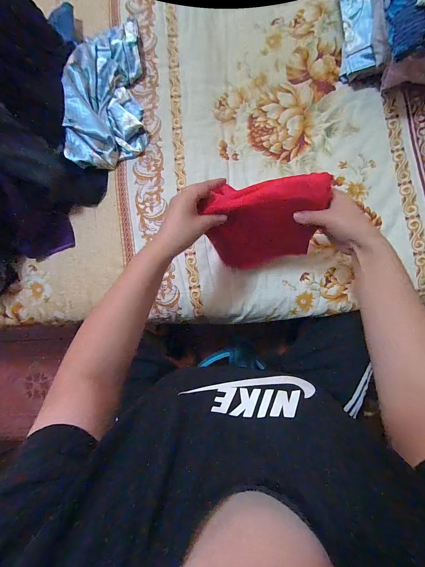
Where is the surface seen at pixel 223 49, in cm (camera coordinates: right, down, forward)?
(2.6, -54.9, 58.1)

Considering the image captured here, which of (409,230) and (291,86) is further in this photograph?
(291,86)

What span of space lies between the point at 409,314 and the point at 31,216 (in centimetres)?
72.3

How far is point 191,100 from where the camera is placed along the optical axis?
583mm

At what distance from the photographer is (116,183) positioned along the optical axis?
58.5 cm

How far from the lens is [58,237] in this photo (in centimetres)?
58.5

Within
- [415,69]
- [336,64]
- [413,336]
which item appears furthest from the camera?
[336,64]

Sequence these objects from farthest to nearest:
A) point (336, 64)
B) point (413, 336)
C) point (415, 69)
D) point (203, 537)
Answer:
point (336, 64) > point (415, 69) > point (413, 336) > point (203, 537)

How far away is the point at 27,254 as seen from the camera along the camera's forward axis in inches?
22.42

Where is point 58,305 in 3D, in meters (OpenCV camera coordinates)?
(-0.361, 0.052, 0.581)

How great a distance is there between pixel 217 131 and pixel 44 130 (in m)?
0.38

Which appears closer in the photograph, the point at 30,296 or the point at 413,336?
the point at 413,336

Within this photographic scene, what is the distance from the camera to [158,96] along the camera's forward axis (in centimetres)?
58.8

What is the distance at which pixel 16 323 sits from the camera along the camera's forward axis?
60.2 centimetres

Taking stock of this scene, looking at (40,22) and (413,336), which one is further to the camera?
(40,22)

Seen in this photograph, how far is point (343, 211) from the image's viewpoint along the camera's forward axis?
13.29 inches

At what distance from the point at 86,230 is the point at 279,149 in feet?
1.56

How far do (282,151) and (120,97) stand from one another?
0.40 meters

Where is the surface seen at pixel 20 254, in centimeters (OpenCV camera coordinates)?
(-43.9, -6.6, 56.6)

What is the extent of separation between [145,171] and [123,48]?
28.3cm

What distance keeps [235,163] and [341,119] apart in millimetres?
246

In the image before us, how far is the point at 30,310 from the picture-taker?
0.59 metres

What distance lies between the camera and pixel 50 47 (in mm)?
555
